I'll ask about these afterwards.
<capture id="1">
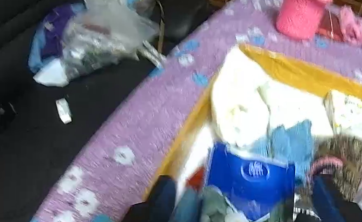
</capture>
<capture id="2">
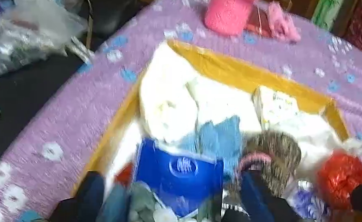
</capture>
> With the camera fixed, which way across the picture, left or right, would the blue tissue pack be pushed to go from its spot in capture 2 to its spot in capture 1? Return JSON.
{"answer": "right"}
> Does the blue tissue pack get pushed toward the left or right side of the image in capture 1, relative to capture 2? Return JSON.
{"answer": "right"}
